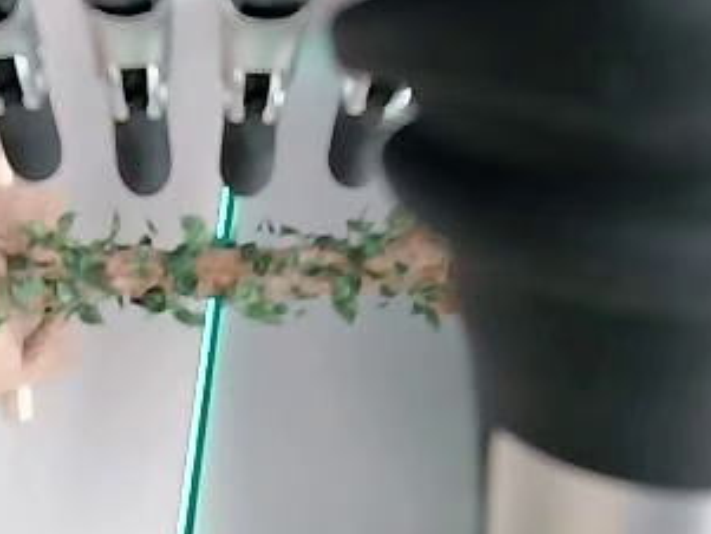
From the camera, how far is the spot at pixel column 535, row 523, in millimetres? That's 72 mm.
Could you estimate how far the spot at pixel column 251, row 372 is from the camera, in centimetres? About 107.8 cm from the camera.
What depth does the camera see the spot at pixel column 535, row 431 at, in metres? Around 0.069 m.
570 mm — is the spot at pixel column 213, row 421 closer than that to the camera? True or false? false
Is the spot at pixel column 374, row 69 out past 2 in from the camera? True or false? true
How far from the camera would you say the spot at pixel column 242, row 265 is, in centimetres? Maybe 56.3 cm.
